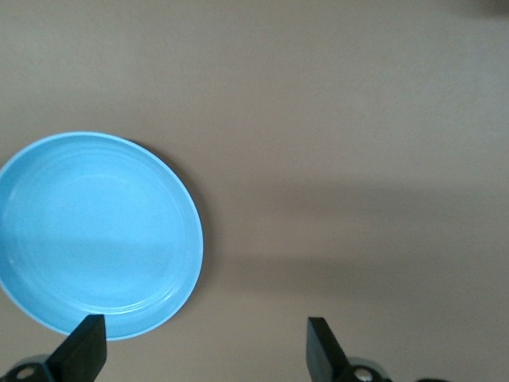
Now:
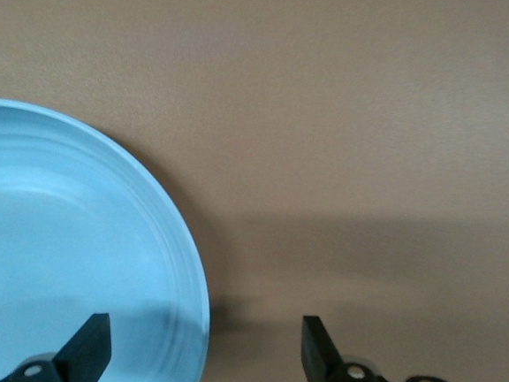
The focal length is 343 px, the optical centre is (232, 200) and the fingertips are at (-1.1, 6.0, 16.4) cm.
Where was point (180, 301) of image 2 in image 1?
[188, 241]
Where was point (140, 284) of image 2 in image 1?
[166, 231]
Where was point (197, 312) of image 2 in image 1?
[196, 247]
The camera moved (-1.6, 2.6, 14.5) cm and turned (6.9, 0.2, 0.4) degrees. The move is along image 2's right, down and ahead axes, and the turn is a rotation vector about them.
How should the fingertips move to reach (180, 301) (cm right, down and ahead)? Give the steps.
In image 1: (188, 241)
Lens distortion: small, but the parallax is too slight for a reliable depth
Depth ≈ 17.5 cm
Right of the camera = (x - centre x) · depth / focal length = (180 - 232) · 17.5 / 343 = -2.7 cm
Down from the camera = (y - centre y) · depth / focal length = (301 - 200) · 17.5 / 343 = 5.2 cm
Offset = (right, down, depth) - fingertips = (-2.7, 5.2, 17.5) - (-1.1, 6.0, 16.4) = (-1.6, -0.8, 1.1) cm
Between the fingers? maybe
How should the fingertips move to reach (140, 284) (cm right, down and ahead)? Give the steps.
In image 1: (166, 231)
Lens distortion: small
With the camera's turn undone = (166, 231) rotated by (-6.9, -0.2, -0.4) degrees = (164, 274)
Disparity in x = 164 - 140 = 24 px
Pixels from centre = 164 - 232 = -68 px
Depth = (focal length · move right - pixels from centre · move ahead) / disparity = (343 · (-1.6) - (-68) · 14.5) / 24 = (-548.8 - (-986)) / 24 = 437.2 / 24 = 18.2 cm
Right of the camera = (x - centre x) · depth / focal length = (140 - 232) · 18.2 / 343 = -4.9 cm
Down from the camera = (y - centre y) · depth / focal length = (284 - 200) · 18.2 / 343 = 4.5 cm
Offset = (right, down, depth) - fingertips = (-4.9, 4.5, 18.2) - (-1.1, 6.0, 16.4) = (-3.8, -1.5, 1.8) cm
Between the fingers? no
